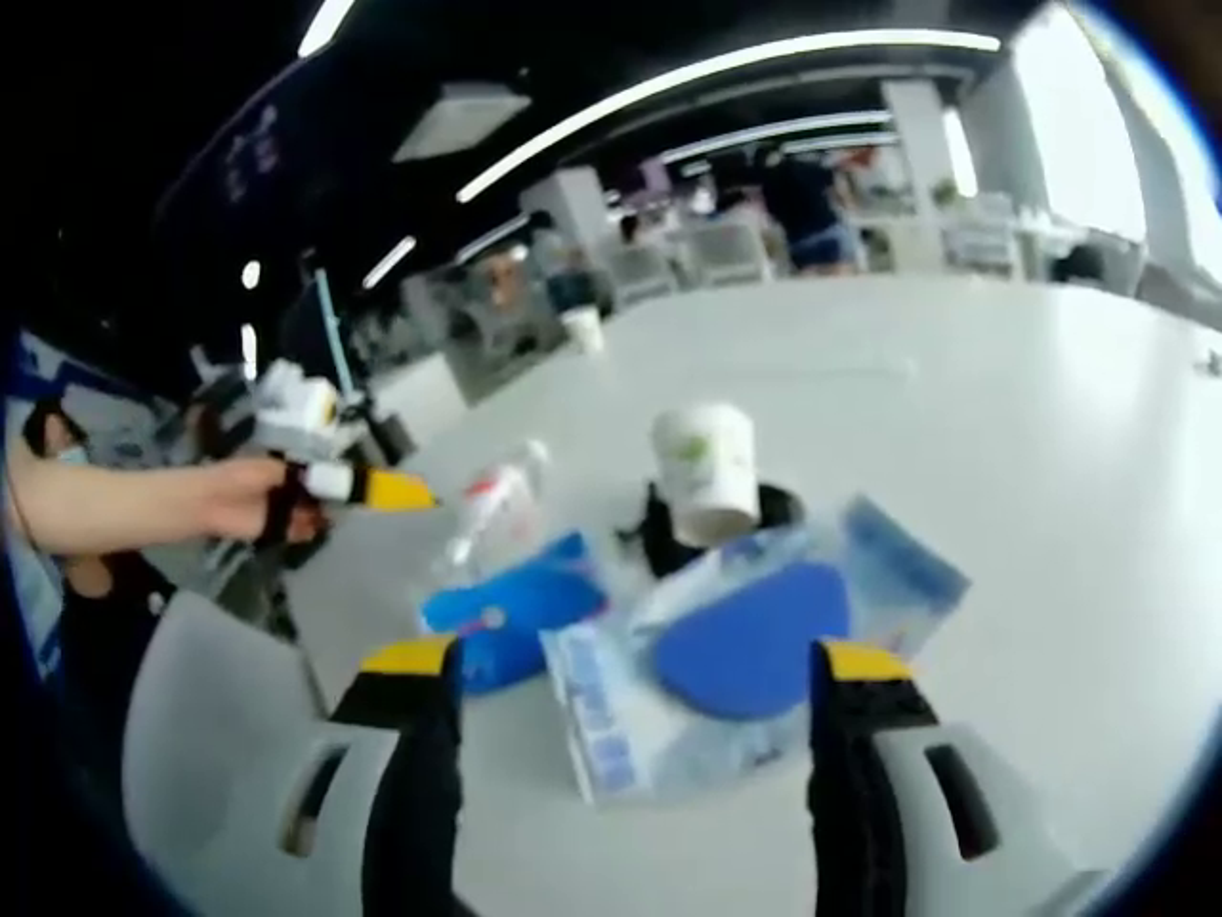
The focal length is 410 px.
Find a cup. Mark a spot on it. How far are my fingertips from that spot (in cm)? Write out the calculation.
Where the fingertips would meet: pixel (664, 631), depth ≈ 12.8 cm
Cup: pixel (701, 440), depth ≈ 26.1 cm
Ahead = object depth − fingertip depth = 26.1 − 12.8 = 13.3 cm
Right of the fingertips ≈ 3.5 cm
Down from the fingertips ≈ -7.2 cm
Distance = √(ahead² + right² + down²) = √(13.3² + 3.5² + (-7.2)²) = 15.5 cm
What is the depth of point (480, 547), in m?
0.359
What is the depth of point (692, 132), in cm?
377.2
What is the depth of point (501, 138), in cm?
291.8
